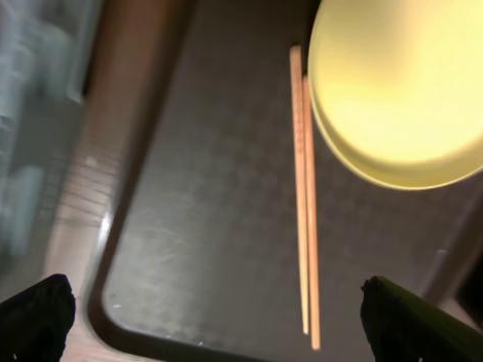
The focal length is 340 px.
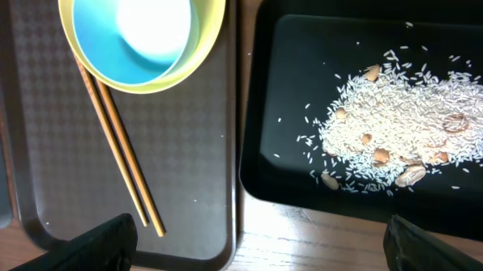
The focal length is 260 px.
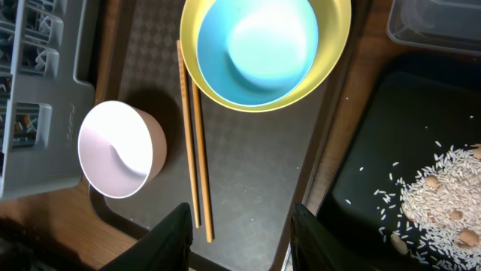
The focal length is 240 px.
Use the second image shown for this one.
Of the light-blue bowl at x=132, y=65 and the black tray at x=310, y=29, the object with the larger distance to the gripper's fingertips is the light-blue bowl.
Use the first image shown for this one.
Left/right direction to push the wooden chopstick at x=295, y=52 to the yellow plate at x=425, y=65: right.
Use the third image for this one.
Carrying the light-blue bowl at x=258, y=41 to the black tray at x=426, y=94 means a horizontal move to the right in the frame.
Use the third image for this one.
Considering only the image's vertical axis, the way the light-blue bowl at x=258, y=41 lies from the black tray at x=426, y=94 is up.
